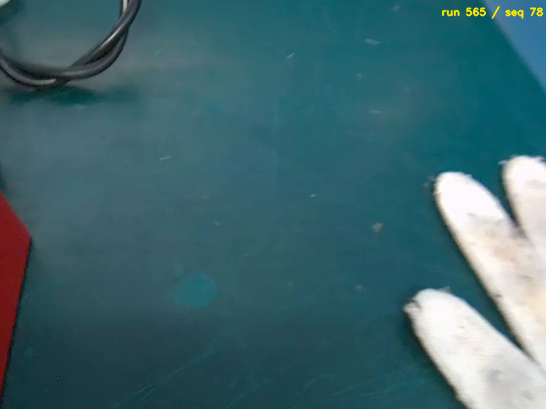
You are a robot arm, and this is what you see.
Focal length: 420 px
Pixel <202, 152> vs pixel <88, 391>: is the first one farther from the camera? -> yes
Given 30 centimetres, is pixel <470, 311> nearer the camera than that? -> yes
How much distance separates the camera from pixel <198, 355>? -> 17 centimetres
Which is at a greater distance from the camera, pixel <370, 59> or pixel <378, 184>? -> pixel <370, 59>
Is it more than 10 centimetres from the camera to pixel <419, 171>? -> yes
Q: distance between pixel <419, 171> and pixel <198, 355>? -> 16 centimetres
